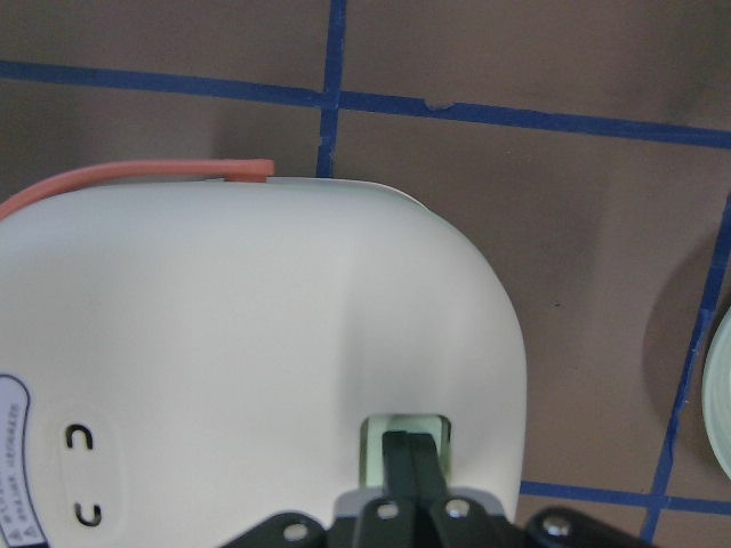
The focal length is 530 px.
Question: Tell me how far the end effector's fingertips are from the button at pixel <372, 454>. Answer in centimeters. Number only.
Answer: 1.3

